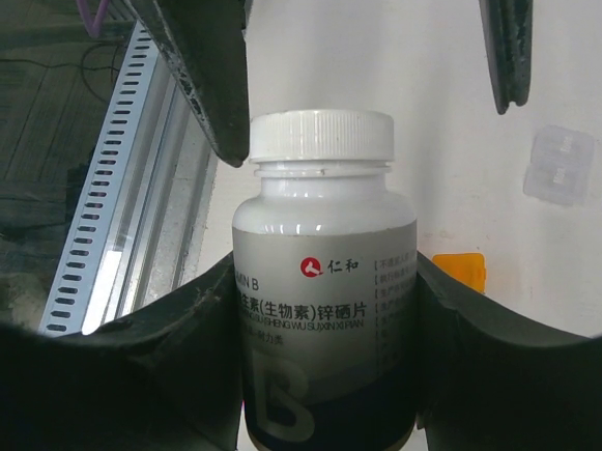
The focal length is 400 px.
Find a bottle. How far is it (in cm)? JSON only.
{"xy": [325, 238], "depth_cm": 9.1}
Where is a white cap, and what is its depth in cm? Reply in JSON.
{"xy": [327, 134], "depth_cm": 9.4}
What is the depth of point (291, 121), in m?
0.094
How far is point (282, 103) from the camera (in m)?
0.380
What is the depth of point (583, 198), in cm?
32.4
